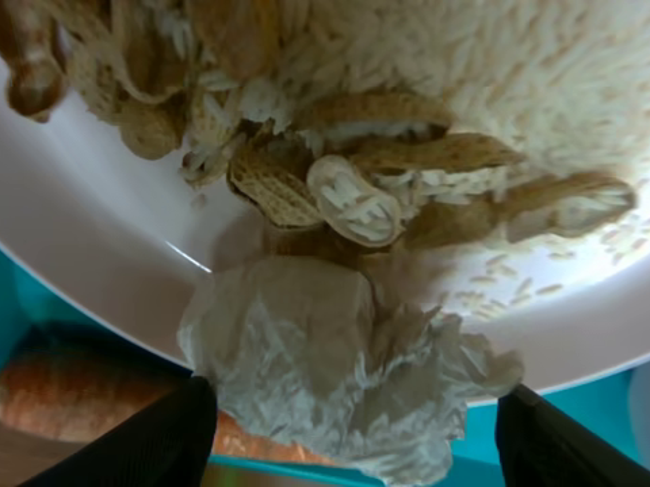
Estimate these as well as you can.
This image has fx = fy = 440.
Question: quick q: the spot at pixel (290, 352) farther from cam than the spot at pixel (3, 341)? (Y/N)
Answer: N

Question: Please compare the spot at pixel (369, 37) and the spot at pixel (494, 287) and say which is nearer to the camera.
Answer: the spot at pixel (369, 37)

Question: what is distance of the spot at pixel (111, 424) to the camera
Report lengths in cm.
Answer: approx. 13.7 centimetres

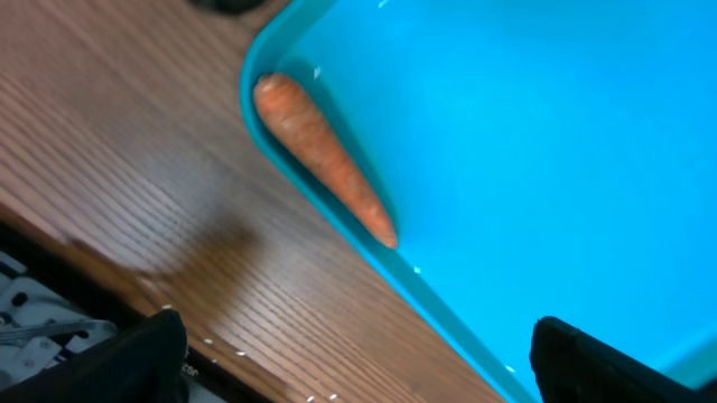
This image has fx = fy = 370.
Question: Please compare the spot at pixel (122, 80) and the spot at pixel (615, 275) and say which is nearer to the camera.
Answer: the spot at pixel (122, 80)

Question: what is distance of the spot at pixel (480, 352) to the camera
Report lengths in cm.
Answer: approx. 28.0 centimetres

